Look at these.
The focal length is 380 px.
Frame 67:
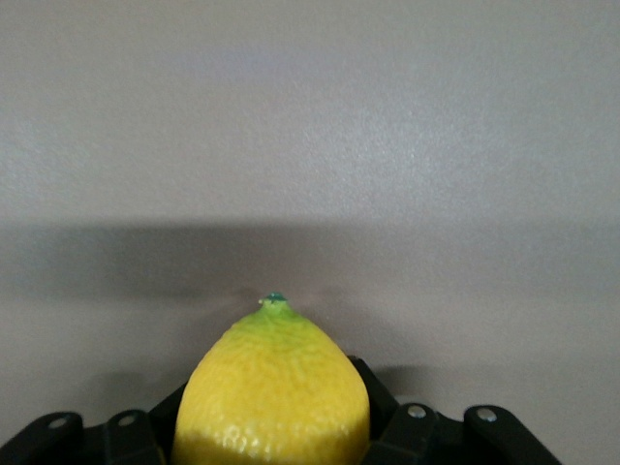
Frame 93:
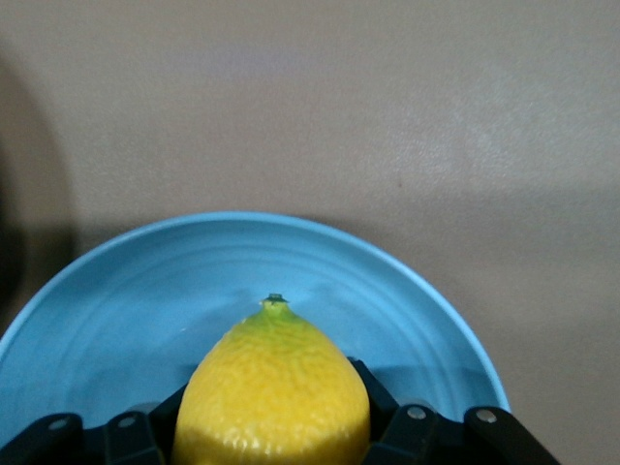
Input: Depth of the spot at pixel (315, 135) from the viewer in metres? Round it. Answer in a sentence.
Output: From where the picture was taken, the spot at pixel (315, 135) is about 0.15 m away.
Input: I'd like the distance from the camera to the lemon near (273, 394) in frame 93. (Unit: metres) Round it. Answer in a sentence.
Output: The range from the camera to the lemon near (273, 394) in frame 93 is 0.10 m.
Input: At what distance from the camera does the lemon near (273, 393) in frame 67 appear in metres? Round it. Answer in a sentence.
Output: By my estimate, the lemon near (273, 393) in frame 67 is 0.09 m from the camera.
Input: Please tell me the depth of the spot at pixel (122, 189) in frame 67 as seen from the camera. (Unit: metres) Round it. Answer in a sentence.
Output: Seen from the camera, the spot at pixel (122, 189) in frame 67 lies at a depth of 0.14 m.
